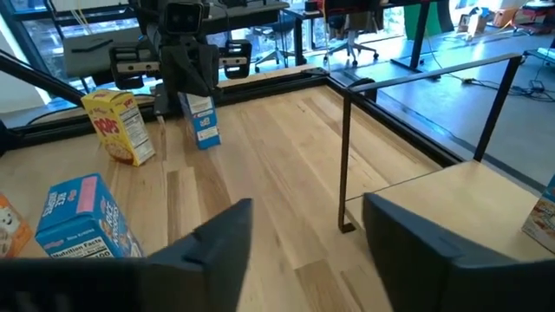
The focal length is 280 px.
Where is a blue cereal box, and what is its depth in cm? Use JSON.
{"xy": [83, 230], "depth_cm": 22.4}
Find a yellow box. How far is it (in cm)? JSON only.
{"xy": [110, 105], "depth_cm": 42.9}
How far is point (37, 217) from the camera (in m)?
0.403
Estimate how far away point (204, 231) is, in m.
0.071
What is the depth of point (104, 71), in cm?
82.1
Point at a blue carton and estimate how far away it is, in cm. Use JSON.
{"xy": [197, 105], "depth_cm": 47.8}
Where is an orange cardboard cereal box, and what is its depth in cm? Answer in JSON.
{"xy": [16, 233], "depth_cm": 35.1}
